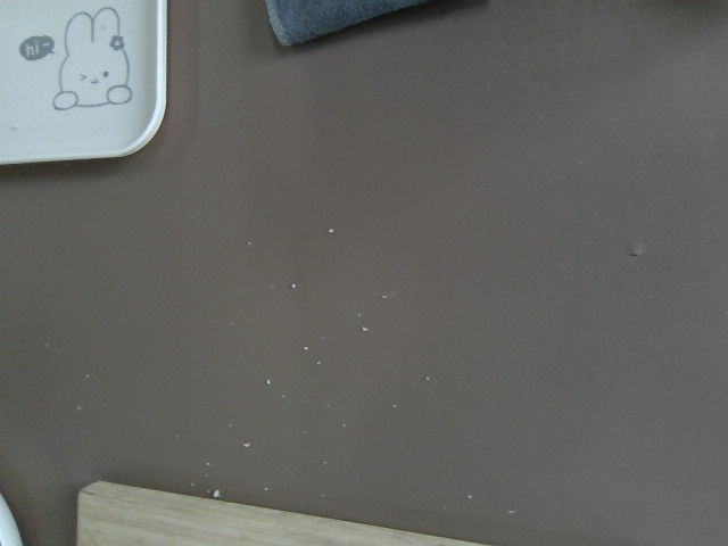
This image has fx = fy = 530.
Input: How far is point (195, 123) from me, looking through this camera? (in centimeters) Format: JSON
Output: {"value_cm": 32.4}
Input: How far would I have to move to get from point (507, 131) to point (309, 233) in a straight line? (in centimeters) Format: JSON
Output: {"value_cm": 12.2}
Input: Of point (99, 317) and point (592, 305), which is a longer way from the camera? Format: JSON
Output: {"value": "point (99, 317)"}
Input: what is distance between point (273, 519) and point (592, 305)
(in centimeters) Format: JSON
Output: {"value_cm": 20.8}
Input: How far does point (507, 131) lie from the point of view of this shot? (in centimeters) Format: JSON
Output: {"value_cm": 27.8}
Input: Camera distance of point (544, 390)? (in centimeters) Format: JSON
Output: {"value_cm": 27.3}
